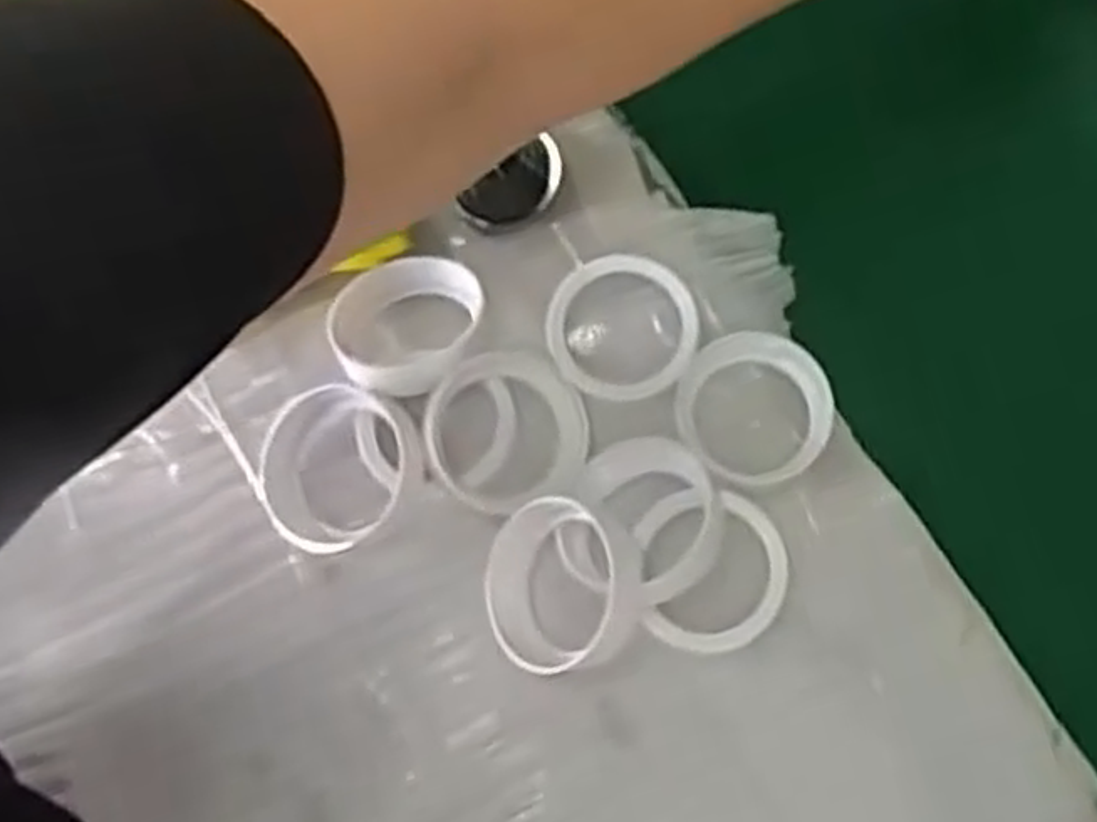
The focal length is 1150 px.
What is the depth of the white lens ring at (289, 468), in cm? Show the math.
Edge pixels: (333, 382), (333, 554)
Actual span: about 5.7 cm
Apparent span = 554 - 382 = 172 px
Depth = focal length * actual span / apparent span = 1150 * 5.7 / 172 = 38.1 cm
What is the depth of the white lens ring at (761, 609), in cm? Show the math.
Edge pixels: (722, 490), (722, 653)
Actual span: about 5.3 cm
Apparent span = 653 - 490 = 163 px
Depth = focal length * actual span / apparent span = 1150 * 5.3 / 163 = 37.4 cm
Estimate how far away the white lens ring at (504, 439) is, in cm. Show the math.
Edge pixels: (423, 433), (590, 434)
Actual span: about 5.6 cm
Apparent span = sqrt((590 - 423)^2 + (434 - 433)^2) = 167 px
Depth = focal length * actual span / apparent span = 1150 * 5.6 / 167 = 38.6 cm
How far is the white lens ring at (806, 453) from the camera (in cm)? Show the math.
Edge pixels: (673, 408), (835, 408)
Actual span: about 5.6 cm
Apparent span = 835 - 673 = 162 px
Depth = focal length * actual span / apparent span = 1150 * 5.6 / 162 = 39.8 cm
